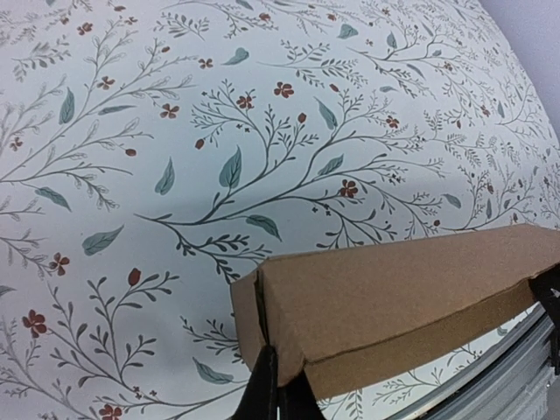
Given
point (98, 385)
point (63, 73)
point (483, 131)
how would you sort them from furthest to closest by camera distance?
point (483, 131), point (63, 73), point (98, 385)

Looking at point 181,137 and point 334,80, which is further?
point 334,80

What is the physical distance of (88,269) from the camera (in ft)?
0.53

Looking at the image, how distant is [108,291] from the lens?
0.533 feet

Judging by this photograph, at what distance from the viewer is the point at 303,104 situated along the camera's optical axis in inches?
9.20

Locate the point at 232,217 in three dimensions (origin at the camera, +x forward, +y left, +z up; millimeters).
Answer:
(195, 30, -8)

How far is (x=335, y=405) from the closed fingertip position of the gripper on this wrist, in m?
0.13

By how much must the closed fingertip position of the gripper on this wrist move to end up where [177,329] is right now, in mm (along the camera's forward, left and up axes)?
(75, 62, -24)

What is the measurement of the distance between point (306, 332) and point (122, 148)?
0.18 meters

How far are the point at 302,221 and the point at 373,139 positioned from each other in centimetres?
10.0

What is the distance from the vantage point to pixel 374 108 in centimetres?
25.3

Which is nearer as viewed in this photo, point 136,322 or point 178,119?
point 136,322

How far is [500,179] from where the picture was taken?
0.28 m

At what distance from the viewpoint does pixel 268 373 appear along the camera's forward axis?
7.2 cm

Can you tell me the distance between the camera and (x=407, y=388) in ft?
0.63

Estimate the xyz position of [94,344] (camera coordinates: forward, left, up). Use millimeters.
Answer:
(150, 116, -88)

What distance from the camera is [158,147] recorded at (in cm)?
19.5

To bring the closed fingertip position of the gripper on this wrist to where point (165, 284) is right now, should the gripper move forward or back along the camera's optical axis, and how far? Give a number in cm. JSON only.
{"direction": "forward", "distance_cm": 8.1}

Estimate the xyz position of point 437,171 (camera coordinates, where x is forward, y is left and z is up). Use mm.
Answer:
(255, -152, 33)

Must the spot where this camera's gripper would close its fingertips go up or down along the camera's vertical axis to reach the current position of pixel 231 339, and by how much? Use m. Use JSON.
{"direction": "down", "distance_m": 0.032}

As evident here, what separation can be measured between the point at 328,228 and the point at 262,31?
18.9 cm

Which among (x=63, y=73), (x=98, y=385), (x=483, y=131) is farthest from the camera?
(x=483, y=131)

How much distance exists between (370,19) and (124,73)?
276 millimetres

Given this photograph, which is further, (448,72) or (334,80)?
(448,72)

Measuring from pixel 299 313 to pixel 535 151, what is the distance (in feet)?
1.56

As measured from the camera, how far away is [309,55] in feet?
0.82

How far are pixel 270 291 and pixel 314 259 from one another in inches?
0.96
